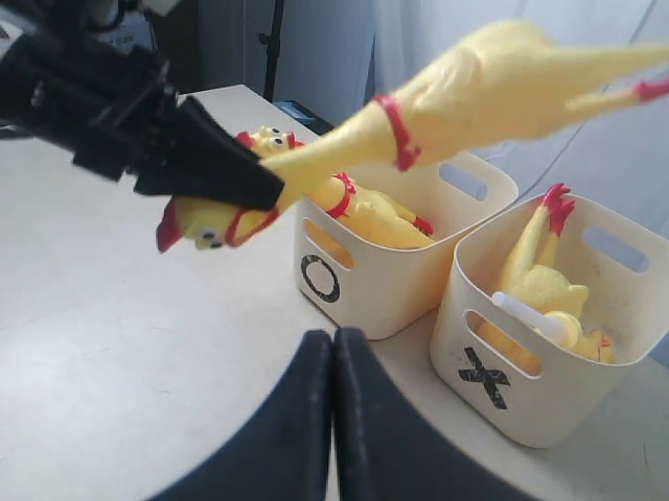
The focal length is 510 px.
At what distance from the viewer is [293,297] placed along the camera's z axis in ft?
2.022

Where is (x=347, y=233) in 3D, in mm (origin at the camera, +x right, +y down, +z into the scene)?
(14, 3, 493)

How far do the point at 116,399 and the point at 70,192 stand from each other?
360mm

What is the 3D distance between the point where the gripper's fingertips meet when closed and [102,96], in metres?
0.219

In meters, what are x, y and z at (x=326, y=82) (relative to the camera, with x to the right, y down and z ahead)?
(-0.016, -0.391, 1.371)

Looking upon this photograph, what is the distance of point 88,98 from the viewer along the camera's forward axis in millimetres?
269

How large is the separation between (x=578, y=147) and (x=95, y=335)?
66.6 centimetres

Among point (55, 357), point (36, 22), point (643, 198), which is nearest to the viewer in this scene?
point (36, 22)

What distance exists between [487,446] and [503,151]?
497 millimetres

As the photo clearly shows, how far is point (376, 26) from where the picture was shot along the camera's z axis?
1.087 m

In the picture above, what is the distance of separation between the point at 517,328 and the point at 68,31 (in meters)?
0.379

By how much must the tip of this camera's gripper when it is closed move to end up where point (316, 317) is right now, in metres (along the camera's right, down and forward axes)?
(-0.018, 0.070, 0.475)

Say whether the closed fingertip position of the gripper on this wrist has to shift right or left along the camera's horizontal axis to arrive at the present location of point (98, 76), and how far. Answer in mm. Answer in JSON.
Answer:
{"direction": "left", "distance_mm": 121}

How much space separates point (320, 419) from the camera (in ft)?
0.262

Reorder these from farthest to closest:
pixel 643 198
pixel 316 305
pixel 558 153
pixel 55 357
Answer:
pixel 558 153 → pixel 643 198 → pixel 316 305 → pixel 55 357

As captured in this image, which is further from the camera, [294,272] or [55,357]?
[294,272]

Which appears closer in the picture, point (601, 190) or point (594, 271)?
point (594, 271)

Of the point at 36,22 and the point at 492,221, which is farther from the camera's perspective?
the point at 492,221

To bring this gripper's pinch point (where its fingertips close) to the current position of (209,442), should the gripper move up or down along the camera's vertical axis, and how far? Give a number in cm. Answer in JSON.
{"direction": "down", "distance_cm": 15.6}

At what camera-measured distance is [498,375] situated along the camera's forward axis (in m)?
0.474

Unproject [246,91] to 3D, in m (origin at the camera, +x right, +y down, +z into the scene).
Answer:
(-0.181, -0.290, 1.080)

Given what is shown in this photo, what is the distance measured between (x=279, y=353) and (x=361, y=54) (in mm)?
876

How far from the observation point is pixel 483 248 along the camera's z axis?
54.7 cm

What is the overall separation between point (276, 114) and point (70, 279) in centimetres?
54.1

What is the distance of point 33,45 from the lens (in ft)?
0.844

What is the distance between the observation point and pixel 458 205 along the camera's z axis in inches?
27.09

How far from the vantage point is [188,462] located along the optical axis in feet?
1.451
